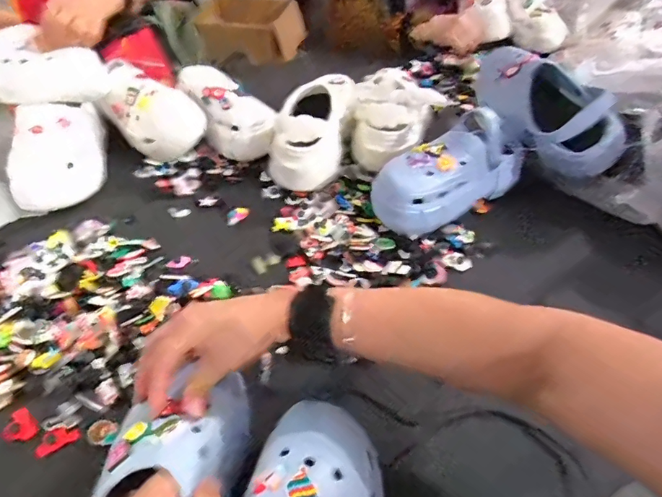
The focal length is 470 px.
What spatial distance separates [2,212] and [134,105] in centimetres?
24.8

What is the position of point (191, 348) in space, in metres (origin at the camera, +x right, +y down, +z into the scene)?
(-0.116, 0.083, 0.387)

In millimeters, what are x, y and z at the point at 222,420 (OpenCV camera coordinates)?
(-90, 142, 387)

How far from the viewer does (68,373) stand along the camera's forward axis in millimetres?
502

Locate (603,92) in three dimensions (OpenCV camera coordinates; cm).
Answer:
(37.8, -21.6, 64.6)

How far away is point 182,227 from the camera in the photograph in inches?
26.98

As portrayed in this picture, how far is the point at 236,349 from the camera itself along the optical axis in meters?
0.390

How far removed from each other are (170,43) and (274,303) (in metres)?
2.361

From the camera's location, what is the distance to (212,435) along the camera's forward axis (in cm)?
37.7

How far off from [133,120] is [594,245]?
745 mm

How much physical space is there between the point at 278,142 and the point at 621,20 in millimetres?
824

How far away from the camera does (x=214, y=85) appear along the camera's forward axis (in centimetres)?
77.2

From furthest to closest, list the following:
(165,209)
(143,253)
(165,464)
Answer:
1. (165,209)
2. (143,253)
3. (165,464)

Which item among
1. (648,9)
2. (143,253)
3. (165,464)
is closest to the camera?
(165,464)

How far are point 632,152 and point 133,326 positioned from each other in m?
0.667

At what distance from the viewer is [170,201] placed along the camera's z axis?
703 mm

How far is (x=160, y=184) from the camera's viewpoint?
0.730m

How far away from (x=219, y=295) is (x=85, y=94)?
434 mm

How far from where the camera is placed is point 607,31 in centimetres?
106.4

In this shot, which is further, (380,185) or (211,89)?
(211,89)

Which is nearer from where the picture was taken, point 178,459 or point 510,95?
point 178,459

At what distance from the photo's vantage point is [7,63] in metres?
0.691

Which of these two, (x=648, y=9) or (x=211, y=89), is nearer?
(x=211, y=89)
